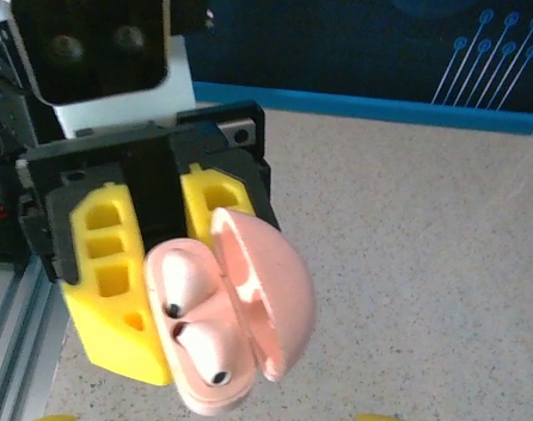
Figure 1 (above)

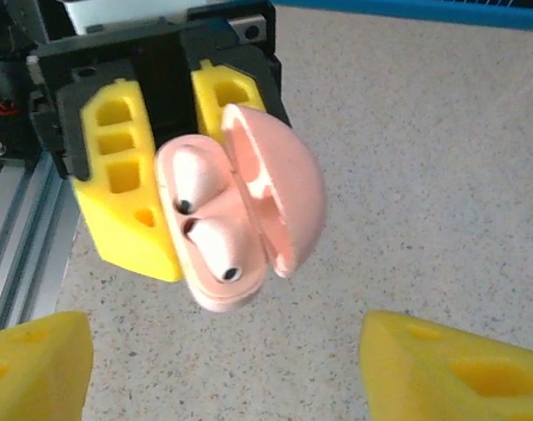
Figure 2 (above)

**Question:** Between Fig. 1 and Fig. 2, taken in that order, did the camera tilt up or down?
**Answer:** down

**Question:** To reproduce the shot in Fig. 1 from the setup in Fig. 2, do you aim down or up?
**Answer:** up

